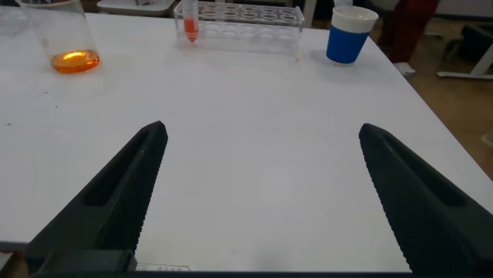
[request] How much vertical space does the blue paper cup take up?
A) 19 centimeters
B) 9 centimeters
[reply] B)
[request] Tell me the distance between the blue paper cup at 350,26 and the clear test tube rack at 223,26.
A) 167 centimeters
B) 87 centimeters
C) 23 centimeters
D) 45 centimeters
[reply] C)
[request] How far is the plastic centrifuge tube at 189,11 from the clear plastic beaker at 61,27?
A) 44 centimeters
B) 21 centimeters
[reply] B)
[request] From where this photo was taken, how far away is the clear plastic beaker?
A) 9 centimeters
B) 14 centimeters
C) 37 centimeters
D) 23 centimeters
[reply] C)
